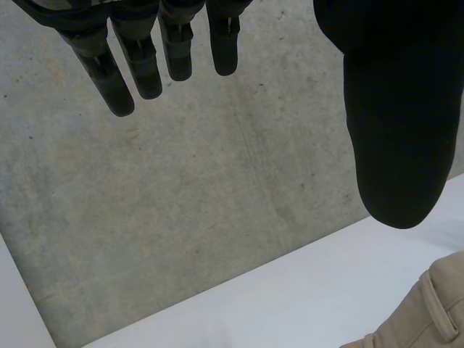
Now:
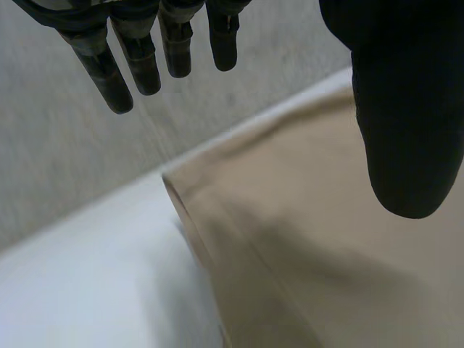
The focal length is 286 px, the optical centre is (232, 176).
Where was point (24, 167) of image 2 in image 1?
[176, 248]
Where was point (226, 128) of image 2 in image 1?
[340, 226]
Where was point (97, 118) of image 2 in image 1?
[234, 212]
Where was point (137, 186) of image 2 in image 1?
[259, 275]
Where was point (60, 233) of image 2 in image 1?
[196, 309]
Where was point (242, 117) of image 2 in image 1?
[357, 216]
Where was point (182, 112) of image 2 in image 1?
[303, 209]
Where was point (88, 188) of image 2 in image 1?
[218, 270]
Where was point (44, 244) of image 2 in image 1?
[184, 317]
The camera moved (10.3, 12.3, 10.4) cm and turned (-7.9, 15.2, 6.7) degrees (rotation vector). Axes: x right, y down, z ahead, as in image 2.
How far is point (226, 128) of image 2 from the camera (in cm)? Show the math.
Match in image 1: (340, 226)
Lens distortion: small
Without the rotation = (340, 226) rotated by (7.9, -15.2, -6.7) degrees = (261, 176)
Disparity in y = 176 - 128 = 48 px
Pixels from centre = 176 - 176 = 0 px
Depth = (focal length * move down - pixels from centre * move ahead) / disparity = (286 * 12.3 - 0 * 10.4) / 48 = (3517.8 - 0) / 48 = 3517.8 / 48 = 73.3 cm
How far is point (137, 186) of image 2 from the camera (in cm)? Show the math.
Match in image 1: (259, 275)
Lens distortion: small
Without the rotation = (259, 275) rotated by (7.9, -15.2, -6.7) degrees = (192, 234)
Disparity in x = 192 - 137 = 55 px
Pixels from centre = 192 - 232 = -40 px
Depth = (focal length * move right - pixels from centre * move ahead) / disparity = (286 * 10.3 - (-40) * 10.4) / 55 = (2945.8 - (-416)) / 55 = 3361.8 / 55 = 61.1 cm
